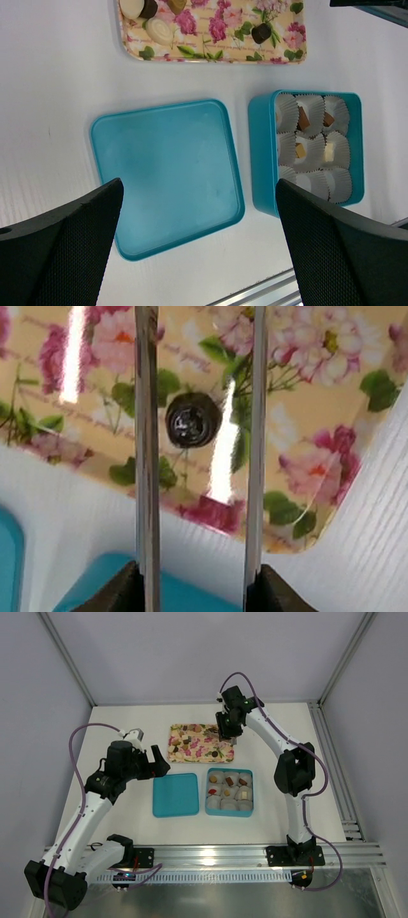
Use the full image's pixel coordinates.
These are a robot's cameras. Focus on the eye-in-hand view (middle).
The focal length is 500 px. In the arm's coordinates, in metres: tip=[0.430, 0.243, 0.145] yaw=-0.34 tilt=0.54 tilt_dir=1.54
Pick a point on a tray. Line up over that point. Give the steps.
Tray: pixel (344, 325)
Going straight down, the gripper lands at: (243, 468)
Gap right in the picture ≈ 0.045 m
Gap up in the picture ≈ 0.071 m
Picture right, in the arm's axes = (cos(yaw), sin(yaw)) = (cos(-0.34), sin(-0.34)) = (0.943, -0.333)
Picture up, in the arm's axes = (-sin(yaw), cos(yaw)) = (0.333, 0.943)
Move = gap right × picture right + gap up × picture up = 0.045 × (0.943, -0.333) + 0.071 × (0.333, 0.943) = (0.066, 0.052) m
Target = tip + move = (0.430, 0.243) + (0.066, 0.052) = (0.496, 0.295) m
Distance to move = √(0.066² + 0.052²) = 0.084 m
Lined up to begin with (within 0.02 m)? 0.084 ≥ 0.02, so no
